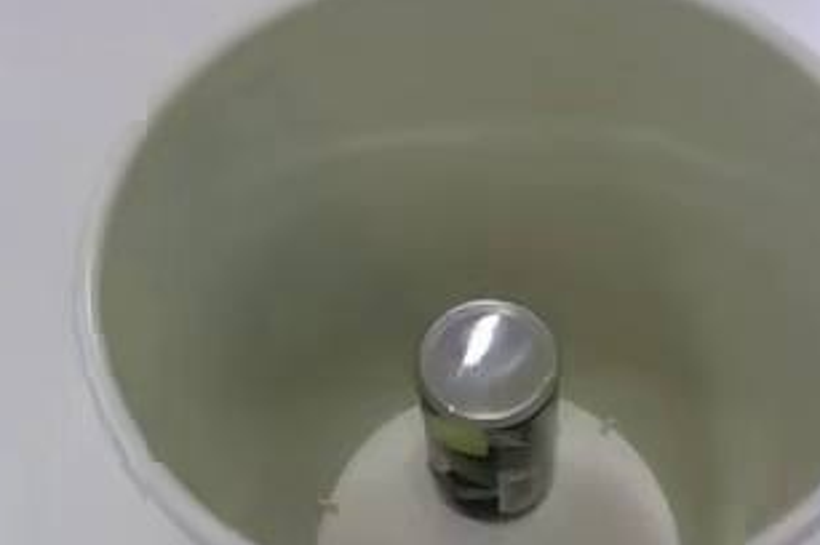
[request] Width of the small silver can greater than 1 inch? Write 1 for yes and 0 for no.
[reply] 1
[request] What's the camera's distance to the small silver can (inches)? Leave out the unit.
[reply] 14.0
